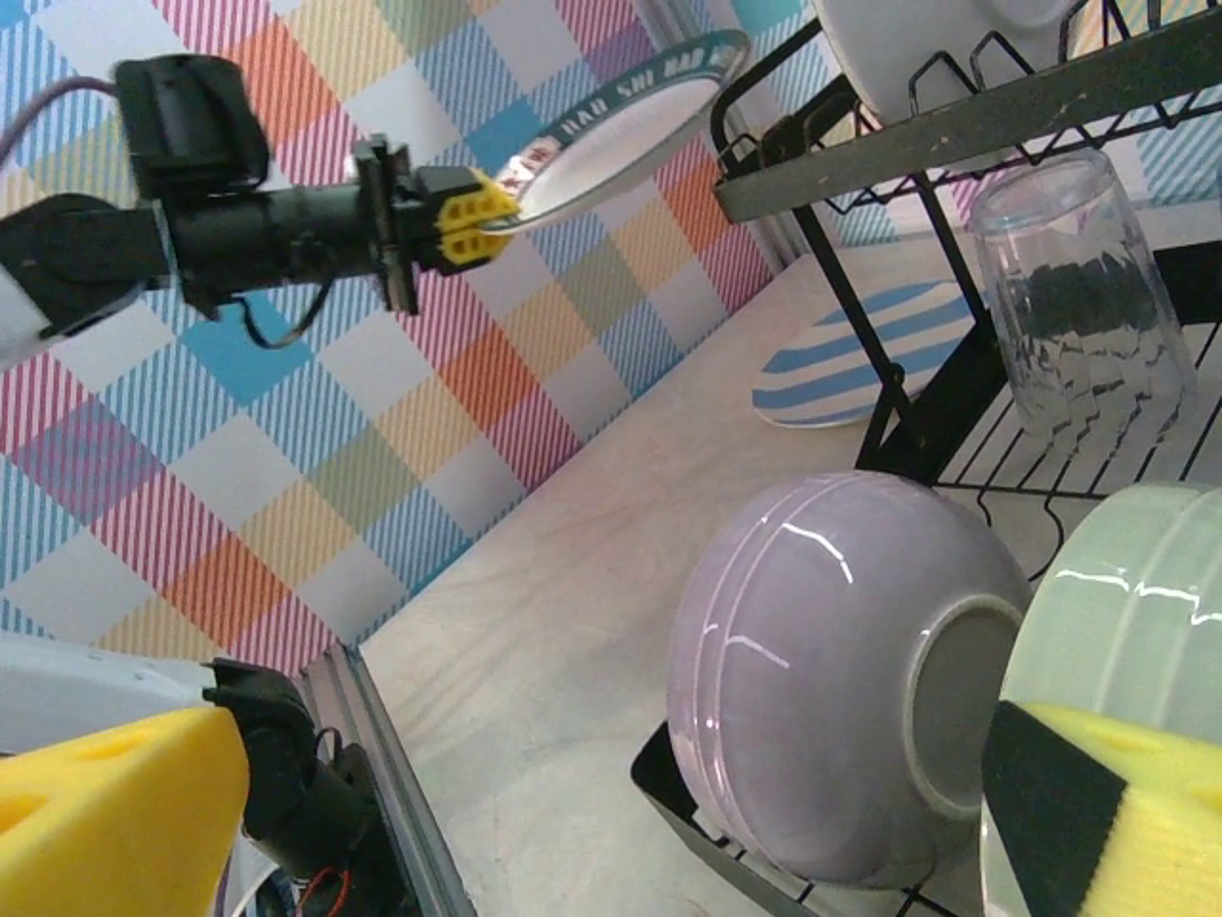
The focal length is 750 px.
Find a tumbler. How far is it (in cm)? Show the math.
Location: (1070, 306)
Edges: (1044, 162), (1117, 437)
Size in pixels = √((1117 − 1044)² + (437 − 162)²) = 285 px
True size ≈ 14.5 cm
Depth = focal length × true size ÷ size in pixels = 750 × 14.5 ÷ 285 = 38.2 cm
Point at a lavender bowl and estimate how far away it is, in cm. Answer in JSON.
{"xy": [821, 688], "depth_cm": 22.8}
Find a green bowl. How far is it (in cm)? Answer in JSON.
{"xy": [1127, 593], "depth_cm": 16.9}
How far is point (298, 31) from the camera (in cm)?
70.5
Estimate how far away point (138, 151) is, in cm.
39.9
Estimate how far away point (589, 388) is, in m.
0.899
